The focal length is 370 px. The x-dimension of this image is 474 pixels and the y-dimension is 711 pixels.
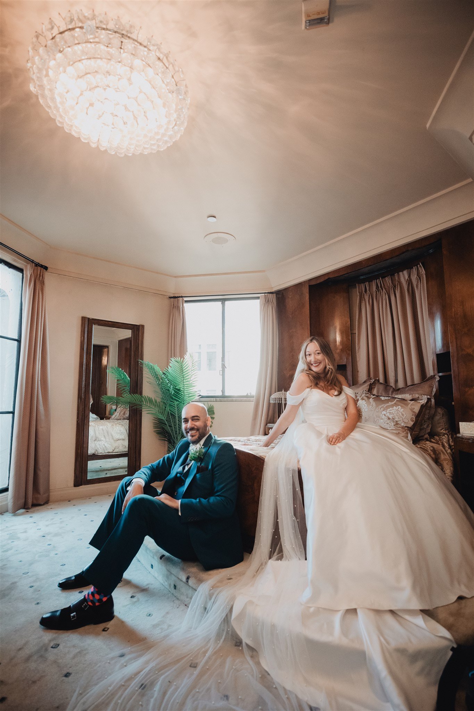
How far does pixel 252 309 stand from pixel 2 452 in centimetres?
391

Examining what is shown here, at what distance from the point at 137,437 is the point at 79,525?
72.6 inches

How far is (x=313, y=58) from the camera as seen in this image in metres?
2.13

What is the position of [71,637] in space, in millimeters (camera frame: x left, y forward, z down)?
(875, 1936, 1488)

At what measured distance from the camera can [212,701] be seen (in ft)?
4.88

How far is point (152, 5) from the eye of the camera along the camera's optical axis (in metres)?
1.85

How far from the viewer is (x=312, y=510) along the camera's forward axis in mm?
1985

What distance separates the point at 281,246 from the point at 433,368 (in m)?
2.35

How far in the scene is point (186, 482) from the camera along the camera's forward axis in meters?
2.43

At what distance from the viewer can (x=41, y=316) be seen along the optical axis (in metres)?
4.62

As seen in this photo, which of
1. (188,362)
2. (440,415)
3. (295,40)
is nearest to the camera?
(295,40)

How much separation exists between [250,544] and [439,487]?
1309 millimetres

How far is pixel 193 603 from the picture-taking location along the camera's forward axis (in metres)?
2.03

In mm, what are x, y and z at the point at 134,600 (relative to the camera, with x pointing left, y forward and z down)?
(650, 2318, 1548)

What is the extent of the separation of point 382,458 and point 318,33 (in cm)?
240

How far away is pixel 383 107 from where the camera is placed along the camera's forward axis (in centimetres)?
249

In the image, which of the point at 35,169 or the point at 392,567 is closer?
the point at 392,567

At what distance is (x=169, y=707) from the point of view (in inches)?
56.8

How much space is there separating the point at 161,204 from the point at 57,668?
3.59 meters

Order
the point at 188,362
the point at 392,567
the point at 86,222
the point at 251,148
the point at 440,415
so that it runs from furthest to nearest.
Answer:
1. the point at 188,362
2. the point at 86,222
3. the point at 440,415
4. the point at 251,148
5. the point at 392,567

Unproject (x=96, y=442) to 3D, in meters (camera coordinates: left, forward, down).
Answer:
(1.97, 5.12, 1.21)

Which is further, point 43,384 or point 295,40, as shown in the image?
point 43,384

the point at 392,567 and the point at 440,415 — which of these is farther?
the point at 440,415
